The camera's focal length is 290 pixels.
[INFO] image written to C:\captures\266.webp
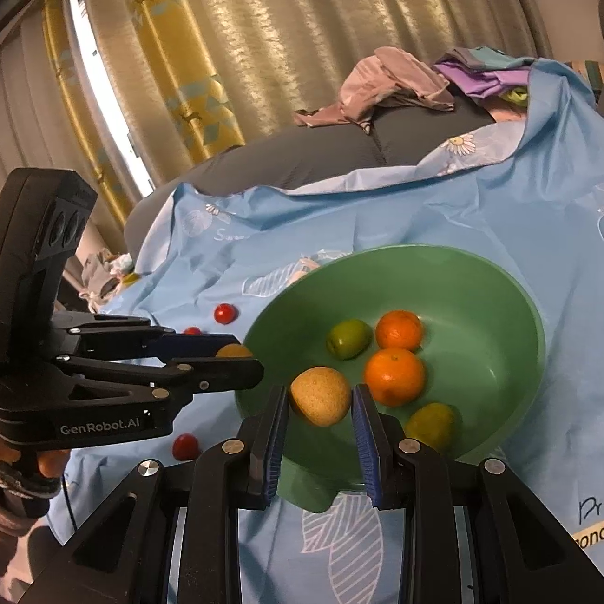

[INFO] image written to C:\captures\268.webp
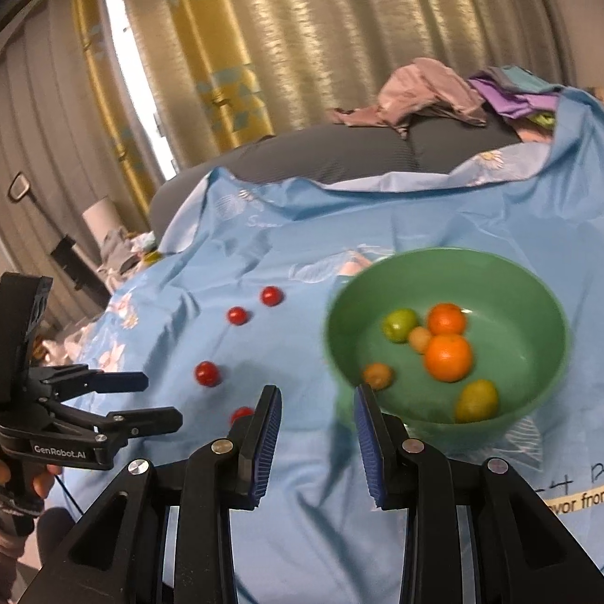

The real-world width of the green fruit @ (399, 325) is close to 3 cm.
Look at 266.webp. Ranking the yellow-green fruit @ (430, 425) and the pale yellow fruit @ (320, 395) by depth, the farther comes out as the yellow-green fruit.
